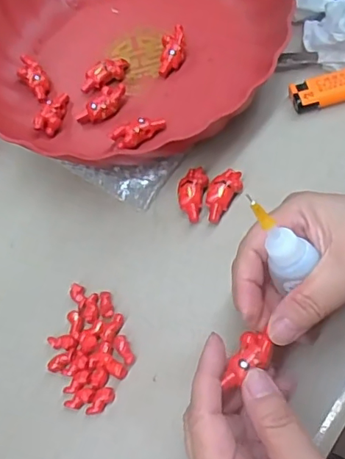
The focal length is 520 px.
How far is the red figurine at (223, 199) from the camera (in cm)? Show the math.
Edges: (241, 174), (208, 217)
Physical size ~ 3.7 cm
Apparent size = sqrt((241 - 208)**2 + (217 - 174)**2) = 54 px
Depth = focal length * physical size / apparent size = 520 * 3.7 / 54 = 35.6 cm
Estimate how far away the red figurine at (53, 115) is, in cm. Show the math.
Edges: (64, 93), (44, 134)
Physical size ~ 3.4 cm
Apparent size = sqrt((64 - 44)**2 + (134 - 93)**2) = 46 px
Depth = focal length * physical size / apparent size = 520 * 3.4 / 46 = 38.4 cm
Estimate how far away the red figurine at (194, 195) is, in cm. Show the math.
Edges: (201, 167), (188, 220)
Physical size ~ 3.7 cm
Apparent size = sqrt((201 - 188)**2 + (220 - 167)**2) = 55 px
Depth = focal length * physical size / apparent size = 520 * 3.7 / 55 = 35.0 cm
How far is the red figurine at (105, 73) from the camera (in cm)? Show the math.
Edges: (83, 83), (129, 65)
Physical size ~ 3.8 cm
Apparent size = sqrt((129 - 83)**2 + (83 - 65)**2) = 49 px
Depth = focal length * physical size / apparent size = 520 * 3.8 / 49 = 40.3 cm
